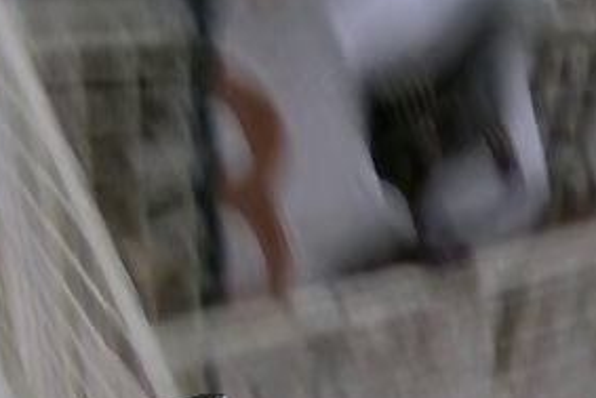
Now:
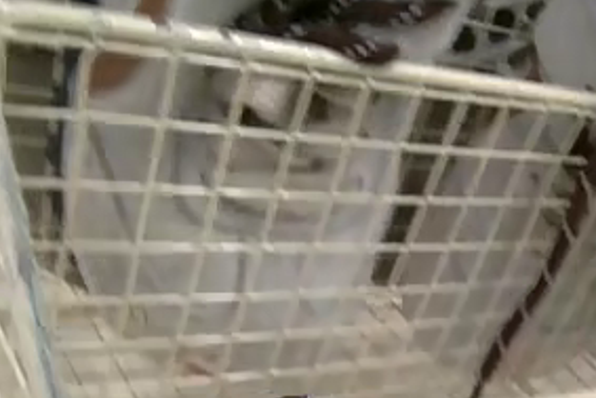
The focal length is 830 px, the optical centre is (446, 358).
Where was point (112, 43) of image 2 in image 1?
[255, 339]
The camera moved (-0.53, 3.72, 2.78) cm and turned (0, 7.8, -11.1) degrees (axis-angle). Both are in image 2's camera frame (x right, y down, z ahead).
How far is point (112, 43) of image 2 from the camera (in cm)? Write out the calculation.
Same point in image 1: (255, 339)
Lens distortion: small
Without the rotation = (255, 339) rotated by (0, -7.8, 11.1) degrees = (140, 289)
Disparity in y = 289 - 43 = 246 px
Pixels from centre = 289 - 358 = -69 px
Depth = (focal length × move down - pixels from centre × move ahead) / disparity = (830 × 3.72 - (-69) × 2.78) / 246 = (3087.6 - (-191.82)) / 246 = 3279.42 / 246 = 13.3 cm
